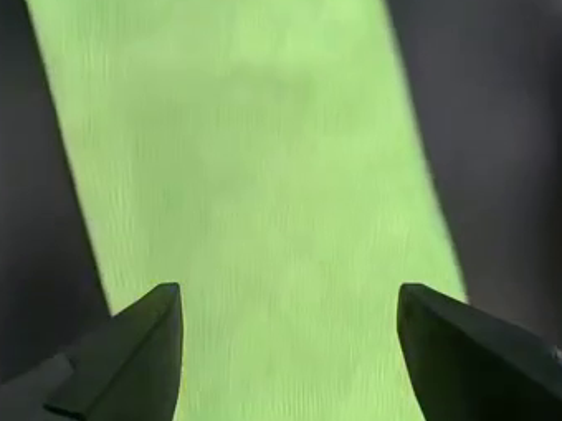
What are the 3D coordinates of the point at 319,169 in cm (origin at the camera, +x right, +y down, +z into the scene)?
(1.6, -1.7, 22.8)

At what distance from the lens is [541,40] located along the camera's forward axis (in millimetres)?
292

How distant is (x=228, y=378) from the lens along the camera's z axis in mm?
204

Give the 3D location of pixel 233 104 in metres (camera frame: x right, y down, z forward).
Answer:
(-0.019, -0.042, 0.214)

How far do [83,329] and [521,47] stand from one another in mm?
252

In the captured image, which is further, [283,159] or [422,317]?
[283,159]

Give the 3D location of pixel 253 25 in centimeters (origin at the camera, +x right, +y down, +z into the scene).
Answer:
(-1.2, -7.5, 22.0)

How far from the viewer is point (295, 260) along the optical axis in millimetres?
220

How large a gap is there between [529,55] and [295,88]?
140 mm

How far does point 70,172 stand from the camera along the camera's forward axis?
7.30 inches

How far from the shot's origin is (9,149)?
0.178m

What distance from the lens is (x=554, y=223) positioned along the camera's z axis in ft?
0.936

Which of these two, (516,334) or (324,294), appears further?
(324,294)

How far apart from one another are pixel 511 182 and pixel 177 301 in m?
0.226

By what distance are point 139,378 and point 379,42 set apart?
20.9 cm

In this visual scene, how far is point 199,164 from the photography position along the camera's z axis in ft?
0.677

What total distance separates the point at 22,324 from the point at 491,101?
0.234 m

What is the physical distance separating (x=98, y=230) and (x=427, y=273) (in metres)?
0.146

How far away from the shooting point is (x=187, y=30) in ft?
0.682

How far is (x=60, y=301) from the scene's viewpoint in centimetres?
18.1

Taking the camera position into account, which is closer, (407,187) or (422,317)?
(422,317)
